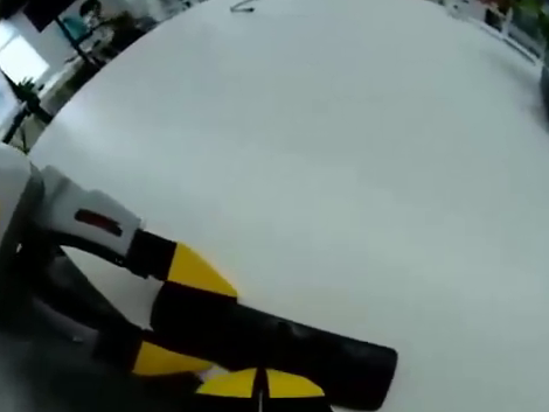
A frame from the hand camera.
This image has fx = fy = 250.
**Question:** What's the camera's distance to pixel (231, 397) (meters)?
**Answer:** Estimated at 0.065 meters.

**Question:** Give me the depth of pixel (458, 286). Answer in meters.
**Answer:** Roughly 0.126 meters from the viewpoint.

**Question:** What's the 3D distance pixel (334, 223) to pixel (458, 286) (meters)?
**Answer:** The distance is about 0.099 meters.

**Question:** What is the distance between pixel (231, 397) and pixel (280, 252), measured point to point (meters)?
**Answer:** It's about 0.101 meters.

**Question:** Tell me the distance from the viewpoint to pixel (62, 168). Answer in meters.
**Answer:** It's roughly 0.290 meters from the lens.

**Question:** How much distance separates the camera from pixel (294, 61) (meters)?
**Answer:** 0.286 meters from the camera.

